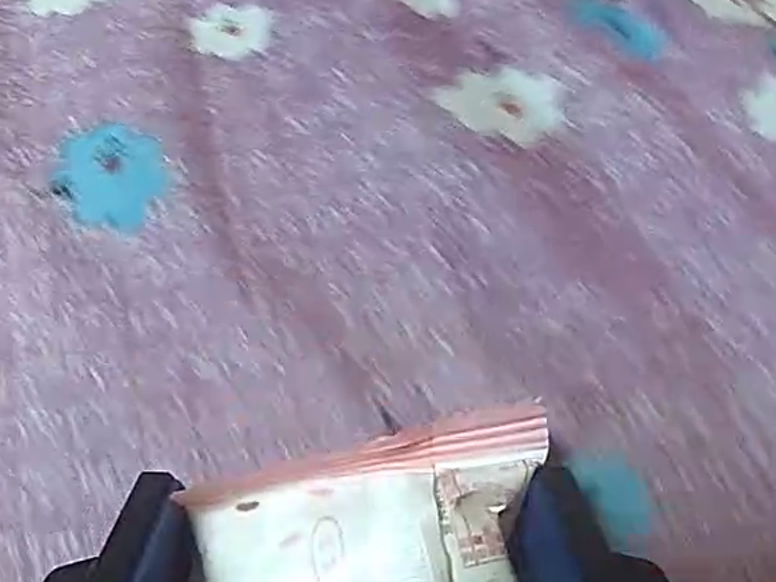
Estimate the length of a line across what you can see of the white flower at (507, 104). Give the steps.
Real span: about 2.6 cm
Edge pixels: (444, 87), (565, 120)
Span in pixels = sqrt((565 - 444)^2 + (120 - 87)^2) = 125 px
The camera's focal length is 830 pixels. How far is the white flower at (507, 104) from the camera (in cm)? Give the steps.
Depth = focal length * real span / span in pixels = 830 * 2.6 / 125 = 17.3 cm
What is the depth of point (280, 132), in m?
0.166
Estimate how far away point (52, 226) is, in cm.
15.7
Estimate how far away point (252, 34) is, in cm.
18.2
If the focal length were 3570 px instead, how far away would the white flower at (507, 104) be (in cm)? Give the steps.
Depth = focal length * real span / span in pixels = 3570 * 2.6 / 125 = 74.3 cm
